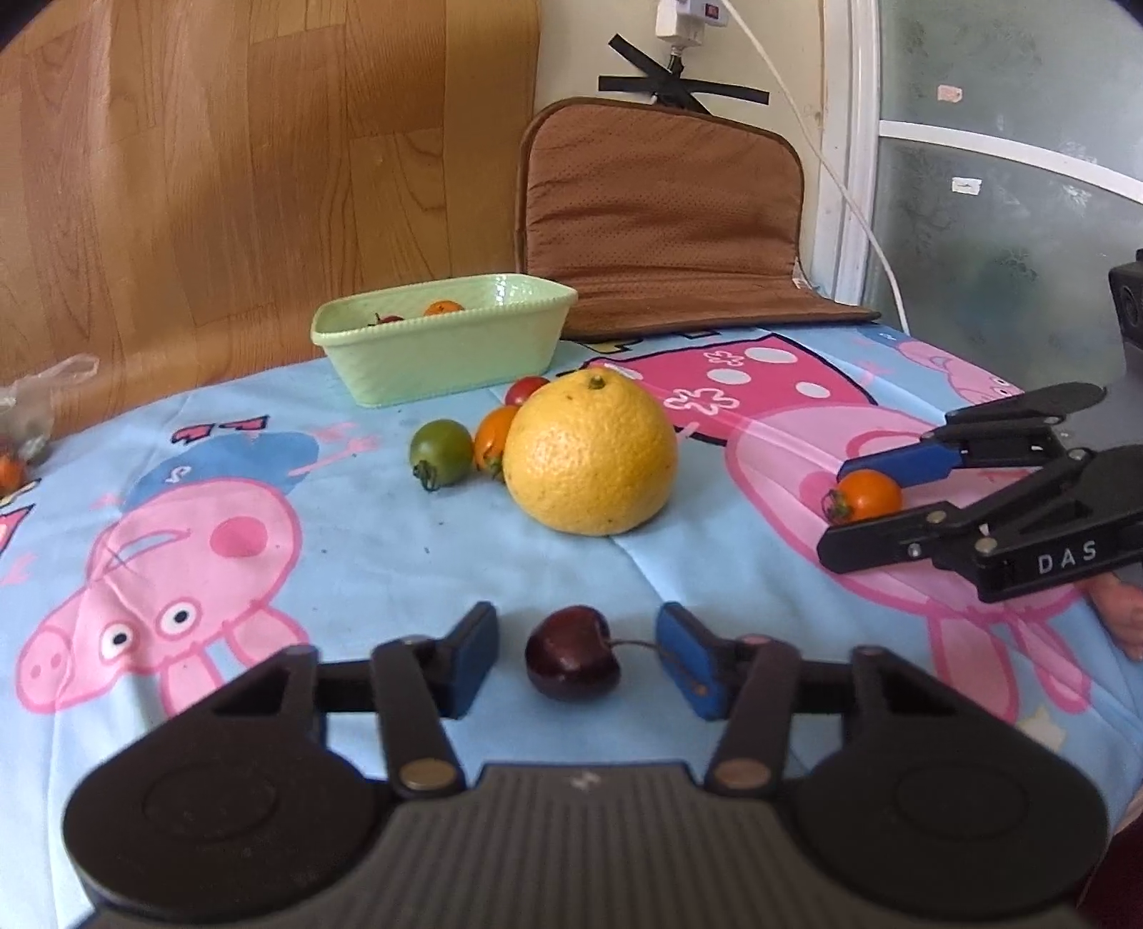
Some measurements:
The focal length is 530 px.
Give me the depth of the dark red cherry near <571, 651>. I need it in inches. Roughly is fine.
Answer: 5
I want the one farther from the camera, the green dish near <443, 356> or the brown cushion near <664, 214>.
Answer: brown cushion
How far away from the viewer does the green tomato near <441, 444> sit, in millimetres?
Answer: 225
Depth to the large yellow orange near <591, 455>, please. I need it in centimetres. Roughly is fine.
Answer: 18
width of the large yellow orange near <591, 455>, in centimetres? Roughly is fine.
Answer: 7
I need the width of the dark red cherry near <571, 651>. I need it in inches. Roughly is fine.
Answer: 1
